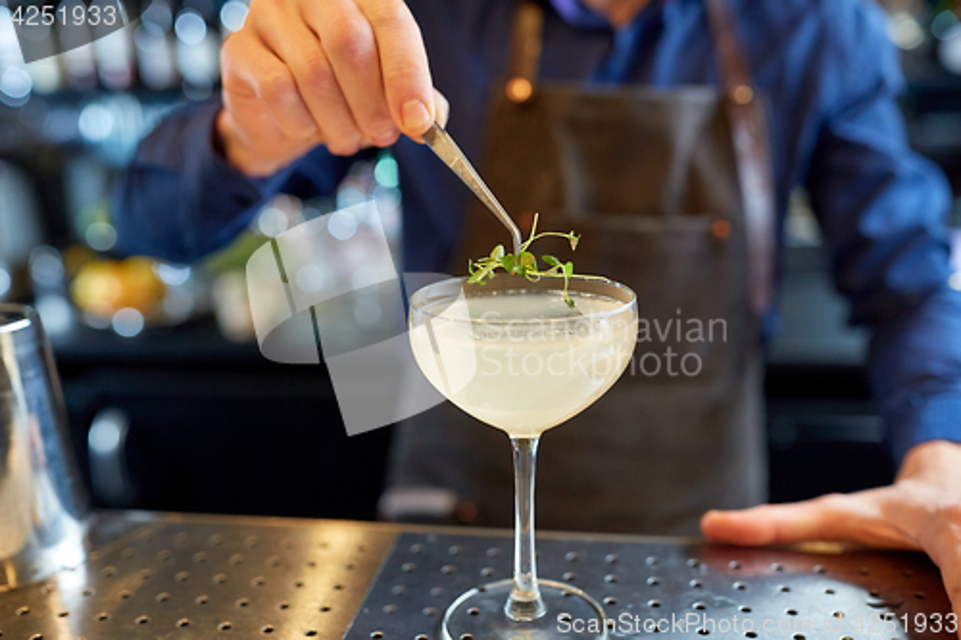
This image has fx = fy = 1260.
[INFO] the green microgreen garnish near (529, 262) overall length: 0.06 metres
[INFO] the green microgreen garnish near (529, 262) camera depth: 0.52 metres
